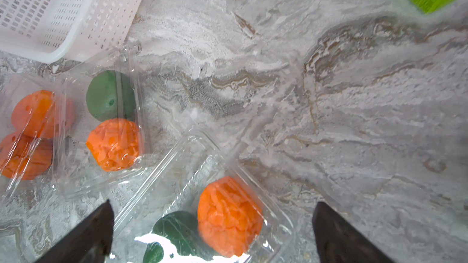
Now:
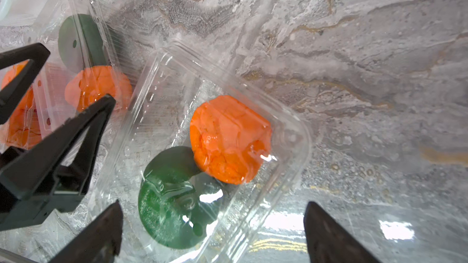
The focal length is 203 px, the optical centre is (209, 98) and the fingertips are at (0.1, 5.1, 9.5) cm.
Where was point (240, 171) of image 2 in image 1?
[236, 248]
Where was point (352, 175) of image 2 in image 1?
out of view
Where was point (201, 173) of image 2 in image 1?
[203, 242]
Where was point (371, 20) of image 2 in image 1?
[341, 148]
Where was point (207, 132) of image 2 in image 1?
[215, 209]
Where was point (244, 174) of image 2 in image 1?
[238, 251]
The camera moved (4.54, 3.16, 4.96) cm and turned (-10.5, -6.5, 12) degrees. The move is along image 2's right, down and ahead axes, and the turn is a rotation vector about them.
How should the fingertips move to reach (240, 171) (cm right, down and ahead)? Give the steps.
In image 1: (236, 248)
Lens distortion: small
Without the rotation = (236, 248) rotated by (10.5, 6.5, -12) degrees = (281, 190)
Parallax in x = 281 - 240 = 41 px
Pixels from centre = 281 - 209 = 72 px
Depth = (focal length * move right - pixels from centre * move ahead) / parallax = (203 * 4.54 - 72 * 4.96) / 41 = (921.62 - 357.12) / 41 = 564.5 / 41 = 13.8 cm
Right of the camera ≈ 2.1 cm
Down from the camera ≈ 4.6 cm
Offset = (right, down, depth) - fingertips = (2.1, 4.6, 13.8) - (0.1, 5.1, 9.5) = (2.0, -0.5, 4.3) cm
Would closing now pinch that exact spot? no
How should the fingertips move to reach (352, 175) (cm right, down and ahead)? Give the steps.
In image 1: out of view, so can't triangulate
Estimated depth ≈ 14.9 cm
Right of the camera ≈ 10.5 cm
Down from the camera ≈ 5.2 cm
Offset = (right, down, depth) - fingertips = (10.5, 5.2, 14.9) - (0.1, 5.1, 9.5) = (10.4, 0.1, 5.4) cm
Would closing now pinch that exact spot? no
